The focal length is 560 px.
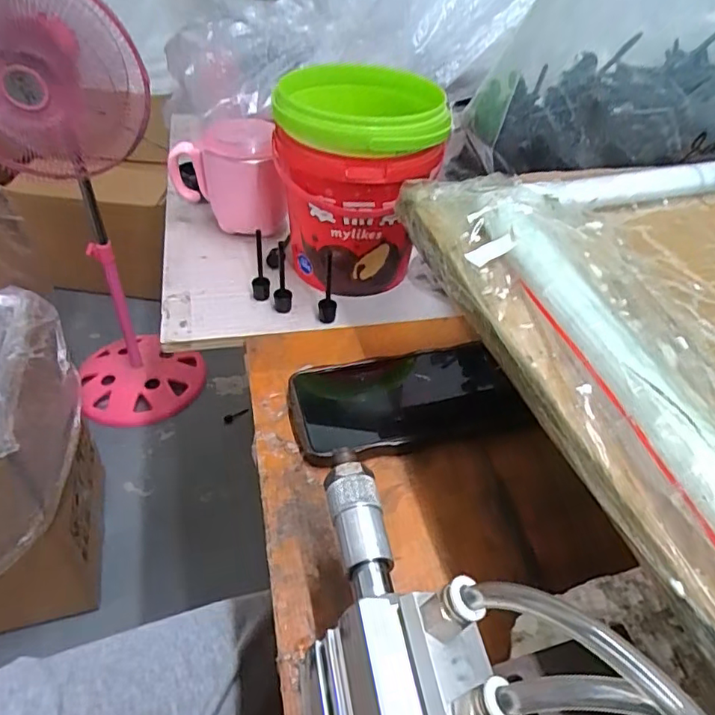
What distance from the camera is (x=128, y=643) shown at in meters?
0.423

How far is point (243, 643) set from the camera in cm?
42.4

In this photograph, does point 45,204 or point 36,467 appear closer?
point 36,467

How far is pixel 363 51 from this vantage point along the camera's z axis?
56.3 centimetres

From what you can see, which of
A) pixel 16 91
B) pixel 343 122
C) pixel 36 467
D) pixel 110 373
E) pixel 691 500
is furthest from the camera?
pixel 110 373

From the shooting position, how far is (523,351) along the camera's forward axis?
23.9 cm

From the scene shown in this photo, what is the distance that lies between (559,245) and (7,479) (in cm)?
69.2

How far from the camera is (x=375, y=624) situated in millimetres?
192

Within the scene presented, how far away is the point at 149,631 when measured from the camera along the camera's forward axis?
437mm

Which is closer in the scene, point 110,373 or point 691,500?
point 691,500

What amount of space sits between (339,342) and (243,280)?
0.116 meters

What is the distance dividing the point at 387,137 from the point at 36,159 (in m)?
0.820

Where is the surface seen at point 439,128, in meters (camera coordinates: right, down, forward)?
(0.059, -0.164, 0.402)

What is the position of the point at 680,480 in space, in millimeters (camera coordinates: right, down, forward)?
(102, 39, 176)

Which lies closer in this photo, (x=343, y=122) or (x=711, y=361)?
(x=711, y=361)

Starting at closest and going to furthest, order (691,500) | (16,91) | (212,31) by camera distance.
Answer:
(691,500) < (212,31) < (16,91)

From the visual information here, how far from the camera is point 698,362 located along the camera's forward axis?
232mm

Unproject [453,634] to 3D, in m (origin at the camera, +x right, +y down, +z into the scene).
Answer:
(0.033, 0.094, 0.191)

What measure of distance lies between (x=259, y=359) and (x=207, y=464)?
89.6cm

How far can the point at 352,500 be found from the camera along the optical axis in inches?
9.81

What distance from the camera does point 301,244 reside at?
0.482 m

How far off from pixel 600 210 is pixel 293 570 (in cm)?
26.4

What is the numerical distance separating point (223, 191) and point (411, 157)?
0.706ft
